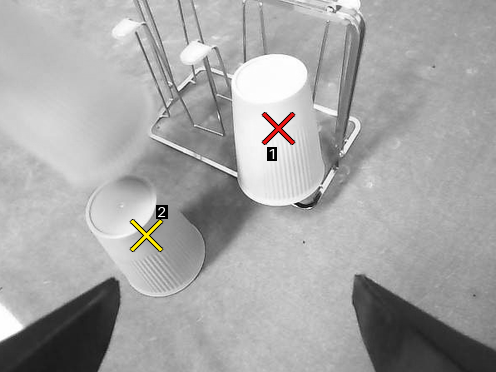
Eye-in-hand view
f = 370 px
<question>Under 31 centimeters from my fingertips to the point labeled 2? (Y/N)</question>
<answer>Y</answer>
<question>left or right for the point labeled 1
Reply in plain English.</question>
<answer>Going by the photo, right.</answer>
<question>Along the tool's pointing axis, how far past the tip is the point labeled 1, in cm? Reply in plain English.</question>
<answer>17.3 centimeters or so.</answer>
